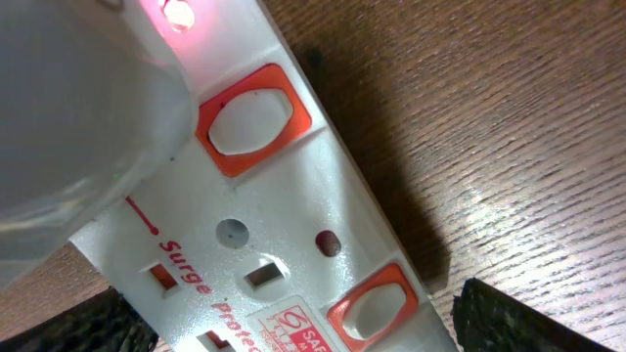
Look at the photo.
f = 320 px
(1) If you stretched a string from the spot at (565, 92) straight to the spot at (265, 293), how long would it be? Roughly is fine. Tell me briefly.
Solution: Close to 93 mm.
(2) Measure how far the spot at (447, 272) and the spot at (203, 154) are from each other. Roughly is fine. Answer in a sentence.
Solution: They're about 82 mm apart.
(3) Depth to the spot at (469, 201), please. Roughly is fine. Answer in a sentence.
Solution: It's about 93 mm away.
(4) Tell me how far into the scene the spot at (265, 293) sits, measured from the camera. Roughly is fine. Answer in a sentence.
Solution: It's roughly 75 mm from the lens.
